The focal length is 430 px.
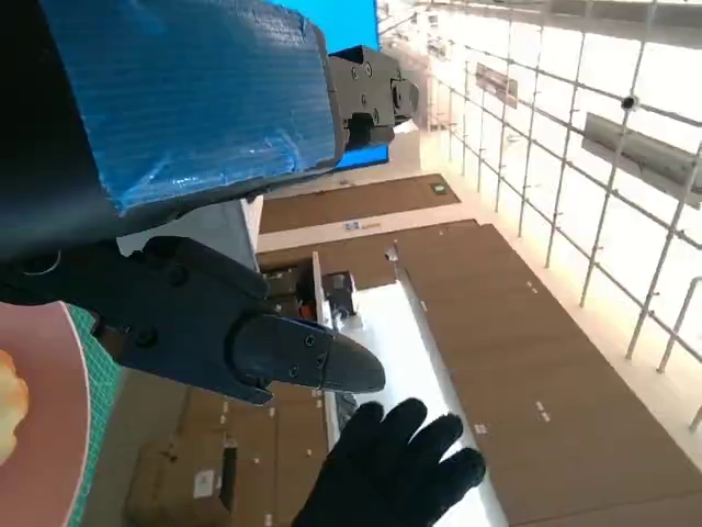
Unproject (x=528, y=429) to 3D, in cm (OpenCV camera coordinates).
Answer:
(83.7, 76.6, 200.4)

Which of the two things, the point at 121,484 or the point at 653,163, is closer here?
the point at 121,484

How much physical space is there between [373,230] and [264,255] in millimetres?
993

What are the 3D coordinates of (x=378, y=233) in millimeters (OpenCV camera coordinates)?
(258, -289, 3788)

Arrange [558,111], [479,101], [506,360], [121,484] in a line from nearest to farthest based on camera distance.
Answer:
[121,484], [506,360], [558,111], [479,101]

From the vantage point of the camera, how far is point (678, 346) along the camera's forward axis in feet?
7.824

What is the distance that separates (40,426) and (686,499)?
2.236 m

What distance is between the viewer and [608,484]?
69.34 inches

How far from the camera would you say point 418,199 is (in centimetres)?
430.7

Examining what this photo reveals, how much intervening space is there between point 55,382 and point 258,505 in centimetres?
181.0

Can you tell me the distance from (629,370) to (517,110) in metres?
2.434

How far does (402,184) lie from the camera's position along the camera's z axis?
15.140 ft

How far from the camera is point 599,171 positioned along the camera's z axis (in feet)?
9.654

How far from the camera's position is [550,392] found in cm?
216.3

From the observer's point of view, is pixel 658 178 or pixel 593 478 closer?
pixel 593 478

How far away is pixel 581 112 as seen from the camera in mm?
3078

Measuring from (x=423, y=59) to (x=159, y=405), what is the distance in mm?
4638

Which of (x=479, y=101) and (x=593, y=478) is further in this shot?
(x=479, y=101)

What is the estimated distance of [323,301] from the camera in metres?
2.877

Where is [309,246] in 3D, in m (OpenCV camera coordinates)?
(-0.343, -0.171, 3.727)

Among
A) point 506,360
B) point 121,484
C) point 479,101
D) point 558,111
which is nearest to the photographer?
point 121,484

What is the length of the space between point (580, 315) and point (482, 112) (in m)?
2.503

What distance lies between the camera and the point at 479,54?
4352 millimetres
